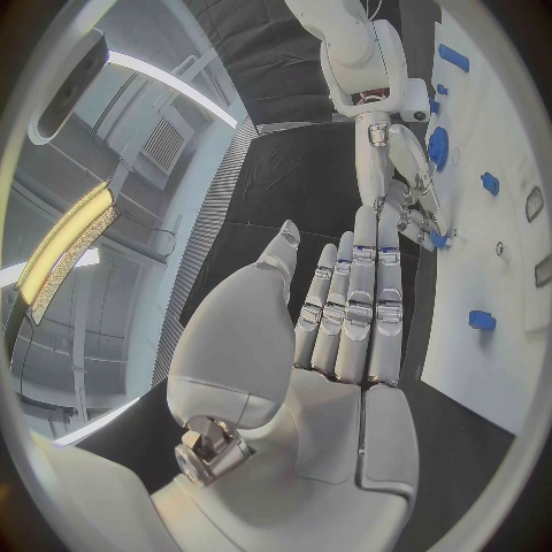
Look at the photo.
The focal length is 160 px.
how far away is the spot at pixel (248, 227) from the camera in this shot
(in cm) No need to be exact. Answer: About 105 centimeters.
what is distance of the spot at pixel (265, 201) to the camera
(in cm) No need to be exact. Answer: About 102 centimeters.
Please tell me the depth of the spot at pixel (181, 234) as seen from the camera. (in cm) No need to be exact. Answer: About 157 centimeters.
Guess how far the spot at pixel (173, 324) is from the lens. (in cm) No need to be exact. Answer: About 129 centimeters.
How far is the spot at pixel (248, 227) from the spot at pixel (199, 194), in cm? No need to be exact. Answer: About 101 centimeters.
Can you tell if the spot at pixel (253, 223) is closer to the camera than the spot at pixel (199, 194)? (Y/N) Answer: Y.
